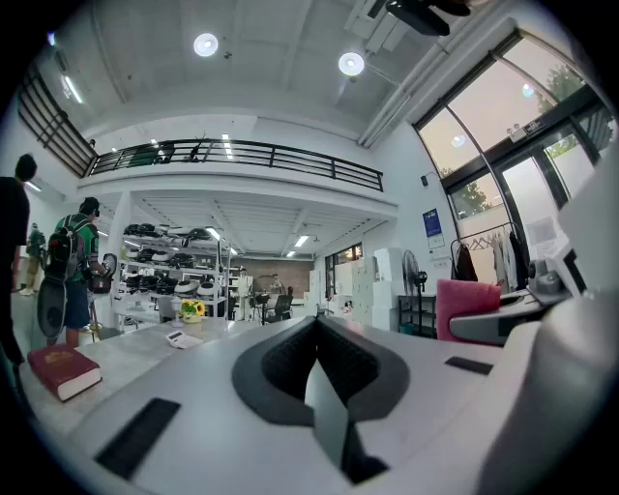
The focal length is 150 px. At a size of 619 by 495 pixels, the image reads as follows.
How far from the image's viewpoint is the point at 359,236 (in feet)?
14.354

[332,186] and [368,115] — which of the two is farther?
[368,115]

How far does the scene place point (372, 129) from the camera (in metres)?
3.063

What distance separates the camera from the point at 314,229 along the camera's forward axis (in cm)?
446.8

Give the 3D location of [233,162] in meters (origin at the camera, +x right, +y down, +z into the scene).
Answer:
(-1.486, -1.557, 2.312)

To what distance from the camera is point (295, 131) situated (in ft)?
10.180

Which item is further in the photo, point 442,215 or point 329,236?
point 329,236

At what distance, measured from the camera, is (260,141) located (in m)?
2.769

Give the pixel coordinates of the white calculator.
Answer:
(182, 338)

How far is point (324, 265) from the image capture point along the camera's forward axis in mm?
6507

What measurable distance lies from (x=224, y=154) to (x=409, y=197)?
150.22 inches

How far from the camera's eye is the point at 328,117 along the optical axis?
311.2cm

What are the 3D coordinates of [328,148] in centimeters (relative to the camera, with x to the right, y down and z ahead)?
(38.9, -248.0, 328.4)

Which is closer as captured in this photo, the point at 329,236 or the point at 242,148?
the point at 242,148

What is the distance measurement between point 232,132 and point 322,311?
6.660 meters

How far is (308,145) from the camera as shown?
3116 millimetres

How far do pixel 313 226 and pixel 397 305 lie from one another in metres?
2.932

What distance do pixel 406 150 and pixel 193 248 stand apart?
196.32 inches
